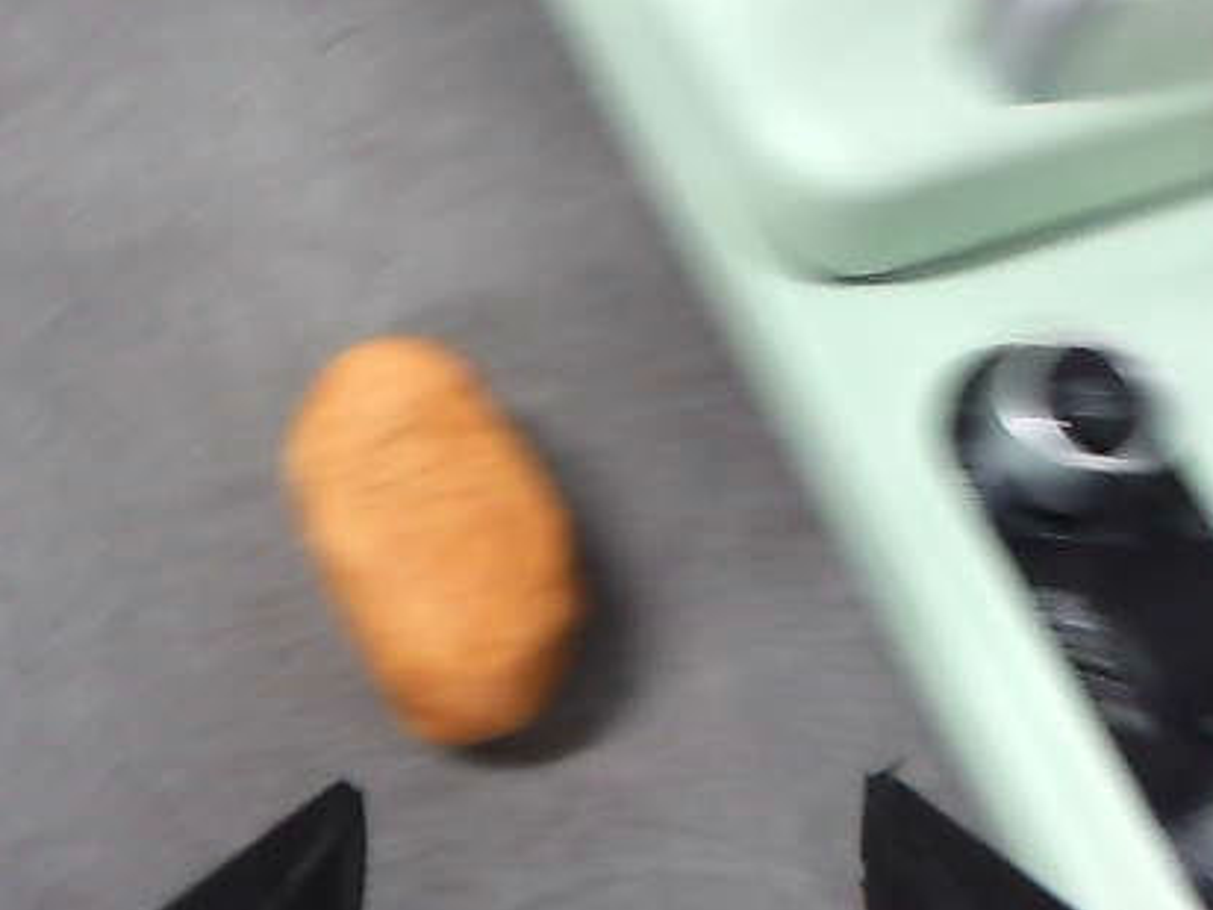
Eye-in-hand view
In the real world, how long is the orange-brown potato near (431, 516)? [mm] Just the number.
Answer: 88
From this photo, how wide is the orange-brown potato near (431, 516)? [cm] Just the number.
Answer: 5.0
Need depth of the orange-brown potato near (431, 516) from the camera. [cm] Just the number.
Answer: 27.0
